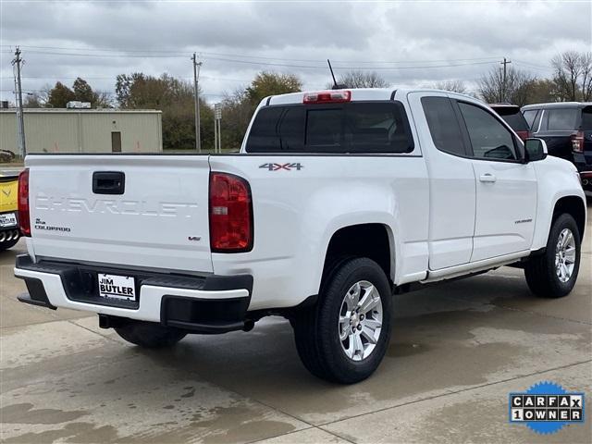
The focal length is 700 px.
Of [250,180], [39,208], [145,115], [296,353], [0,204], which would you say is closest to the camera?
[250,180]

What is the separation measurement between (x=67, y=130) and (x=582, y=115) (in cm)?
5192

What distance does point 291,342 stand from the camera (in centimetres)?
580

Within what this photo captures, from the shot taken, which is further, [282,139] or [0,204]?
[0,204]

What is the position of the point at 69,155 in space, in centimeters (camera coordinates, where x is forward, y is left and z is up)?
(439, 141, 41)

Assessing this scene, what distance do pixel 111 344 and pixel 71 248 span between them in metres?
1.58

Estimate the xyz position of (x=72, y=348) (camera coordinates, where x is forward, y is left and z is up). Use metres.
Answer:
(5.73, 1.82, -1.03)

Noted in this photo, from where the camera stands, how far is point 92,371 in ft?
16.9

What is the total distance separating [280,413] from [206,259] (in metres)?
1.07

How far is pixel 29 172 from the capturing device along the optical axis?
4645 mm

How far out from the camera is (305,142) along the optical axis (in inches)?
231

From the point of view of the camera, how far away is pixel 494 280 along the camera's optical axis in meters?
8.16

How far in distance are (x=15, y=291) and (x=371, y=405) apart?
198 inches

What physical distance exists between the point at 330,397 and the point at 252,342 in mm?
1459

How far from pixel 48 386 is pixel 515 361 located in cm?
332

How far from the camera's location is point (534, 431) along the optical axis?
3902mm

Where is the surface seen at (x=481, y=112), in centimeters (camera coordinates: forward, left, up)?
(614, -162, 96)

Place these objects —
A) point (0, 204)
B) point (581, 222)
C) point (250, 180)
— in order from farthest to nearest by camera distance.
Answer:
1. point (0, 204)
2. point (581, 222)
3. point (250, 180)

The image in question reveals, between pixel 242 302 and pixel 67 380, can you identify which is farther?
pixel 67 380

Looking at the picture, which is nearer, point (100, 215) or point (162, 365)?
point (100, 215)

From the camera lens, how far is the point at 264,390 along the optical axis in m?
4.63

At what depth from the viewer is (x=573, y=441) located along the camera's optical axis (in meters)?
3.77

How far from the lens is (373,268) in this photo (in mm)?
4688
